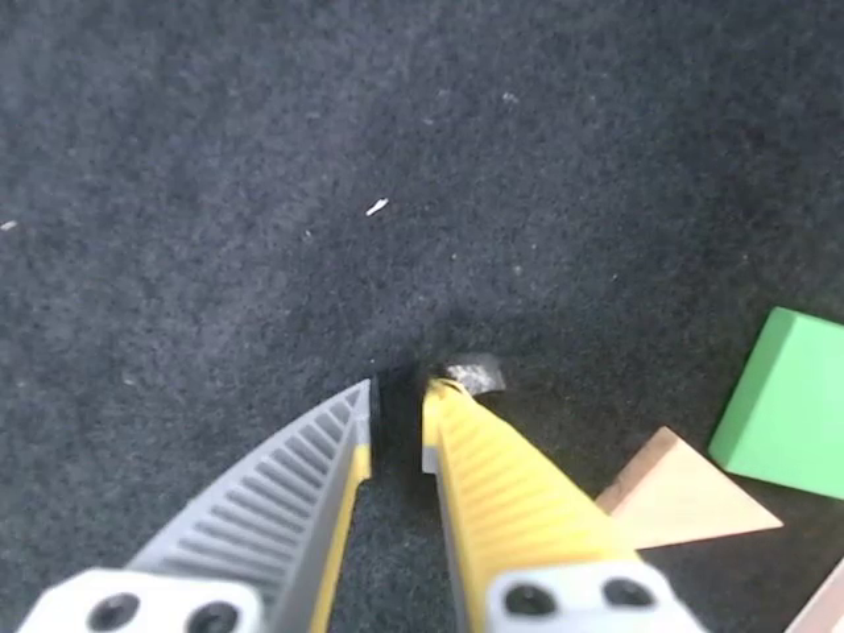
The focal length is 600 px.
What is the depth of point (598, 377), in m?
0.127
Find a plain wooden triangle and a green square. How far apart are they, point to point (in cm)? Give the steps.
Plain wooden triangle: at (679, 495), depth ≈ 12.8 cm
Green square: at (786, 402), depth ≈ 12.2 cm
Difference in the image plane ≈ 2.8 cm
Depth difference = 12.8 − 12.2 = 0.6 cm
Straight-line distance = √(difference in the image plane² + depth difference²) = √(2.8² + 0.6²) = 2.9 cm
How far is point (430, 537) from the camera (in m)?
0.133
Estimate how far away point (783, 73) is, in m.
0.112
